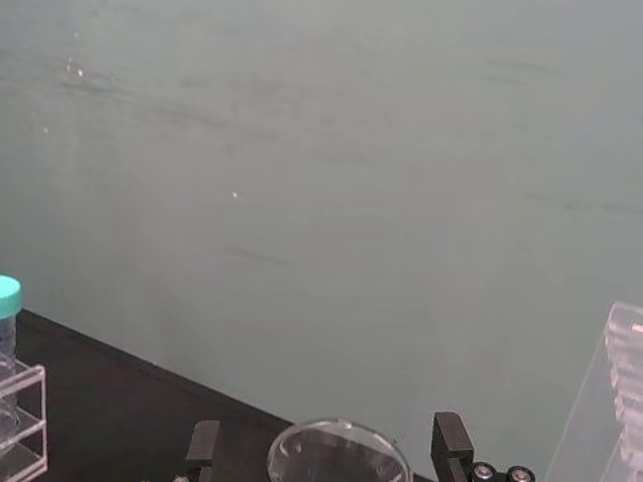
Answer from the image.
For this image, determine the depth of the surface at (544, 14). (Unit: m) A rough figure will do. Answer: 0.58 m
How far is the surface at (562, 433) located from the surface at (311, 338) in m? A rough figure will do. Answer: 0.37 m
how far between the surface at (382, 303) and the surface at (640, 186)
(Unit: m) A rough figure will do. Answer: 0.35 m
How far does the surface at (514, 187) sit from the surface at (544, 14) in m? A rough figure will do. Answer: 0.19 m
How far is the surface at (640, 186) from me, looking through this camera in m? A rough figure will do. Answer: 0.58 m
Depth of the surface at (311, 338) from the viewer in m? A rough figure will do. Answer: 0.82 m
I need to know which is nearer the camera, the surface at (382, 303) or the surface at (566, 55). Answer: the surface at (566, 55)
